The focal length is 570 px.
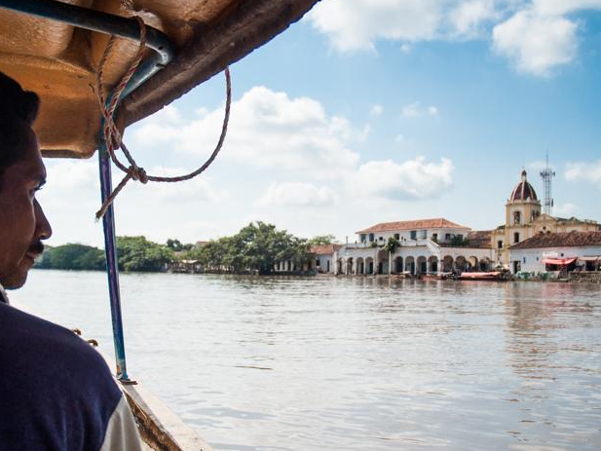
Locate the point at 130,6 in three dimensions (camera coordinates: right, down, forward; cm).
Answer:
(-54, -69, 178)

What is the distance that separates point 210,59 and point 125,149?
512 millimetres

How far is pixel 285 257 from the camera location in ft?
235

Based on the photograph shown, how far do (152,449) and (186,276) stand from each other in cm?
7231

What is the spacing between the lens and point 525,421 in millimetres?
6895

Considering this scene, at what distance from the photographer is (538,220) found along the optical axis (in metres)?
65.9

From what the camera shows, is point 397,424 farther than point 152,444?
Yes

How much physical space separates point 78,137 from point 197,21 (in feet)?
5.91

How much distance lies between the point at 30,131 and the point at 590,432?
703 cm

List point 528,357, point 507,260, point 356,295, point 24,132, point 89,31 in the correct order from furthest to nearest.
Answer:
point 507,260 → point 356,295 → point 528,357 → point 89,31 → point 24,132

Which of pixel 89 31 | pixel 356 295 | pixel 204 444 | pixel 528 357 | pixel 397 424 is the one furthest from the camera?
pixel 356 295

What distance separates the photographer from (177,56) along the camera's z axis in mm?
1986

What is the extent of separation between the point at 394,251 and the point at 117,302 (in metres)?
65.0

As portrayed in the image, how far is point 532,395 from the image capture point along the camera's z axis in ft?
26.8

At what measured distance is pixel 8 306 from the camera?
87 cm

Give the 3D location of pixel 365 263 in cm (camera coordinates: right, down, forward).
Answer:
(796, 470, 7106)

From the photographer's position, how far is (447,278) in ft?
193

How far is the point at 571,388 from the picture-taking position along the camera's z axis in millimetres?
8704

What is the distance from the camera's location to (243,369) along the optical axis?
9879mm

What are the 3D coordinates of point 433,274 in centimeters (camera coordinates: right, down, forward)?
(1467, 541, 6427)

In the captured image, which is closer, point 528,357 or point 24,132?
point 24,132

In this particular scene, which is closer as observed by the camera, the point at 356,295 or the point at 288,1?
the point at 288,1

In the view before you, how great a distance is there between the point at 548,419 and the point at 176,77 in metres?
6.65
